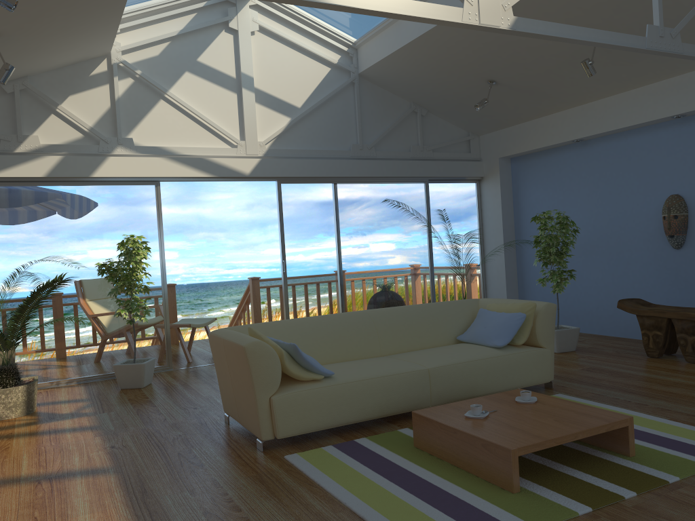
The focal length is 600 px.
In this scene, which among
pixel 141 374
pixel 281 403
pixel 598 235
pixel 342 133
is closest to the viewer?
pixel 281 403

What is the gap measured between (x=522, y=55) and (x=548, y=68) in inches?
12.6

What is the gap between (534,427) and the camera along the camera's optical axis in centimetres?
293

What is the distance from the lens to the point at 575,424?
9.65ft

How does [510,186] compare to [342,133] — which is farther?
[510,186]

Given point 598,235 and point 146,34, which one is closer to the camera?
point 146,34

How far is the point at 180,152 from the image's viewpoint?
6.29 meters

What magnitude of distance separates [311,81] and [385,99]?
3.28ft

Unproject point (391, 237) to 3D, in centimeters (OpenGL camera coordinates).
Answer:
(55, 28, -747)

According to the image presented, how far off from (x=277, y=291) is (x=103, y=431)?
9.28 meters

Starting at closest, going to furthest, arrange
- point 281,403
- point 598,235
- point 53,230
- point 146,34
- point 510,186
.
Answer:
point 281,403, point 53,230, point 146,34, point 598,235, point 510,186

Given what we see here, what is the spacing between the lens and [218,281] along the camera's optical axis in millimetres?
13069

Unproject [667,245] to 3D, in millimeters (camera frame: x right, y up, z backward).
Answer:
(3183, 152, -5986)

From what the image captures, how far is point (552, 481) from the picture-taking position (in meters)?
2.76

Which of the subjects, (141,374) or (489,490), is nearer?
(489,490)

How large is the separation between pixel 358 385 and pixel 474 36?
151 inches

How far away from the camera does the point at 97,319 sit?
5.98 m

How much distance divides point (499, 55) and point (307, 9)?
7.37 feet

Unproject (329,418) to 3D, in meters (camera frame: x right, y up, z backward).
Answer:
(-0.11, -0.94, -3.59)

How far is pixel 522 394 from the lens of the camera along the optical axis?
3.40 meters

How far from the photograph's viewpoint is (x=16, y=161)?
557 centimetres

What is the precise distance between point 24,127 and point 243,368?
3776mm

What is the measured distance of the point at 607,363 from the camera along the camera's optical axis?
17.2 ft
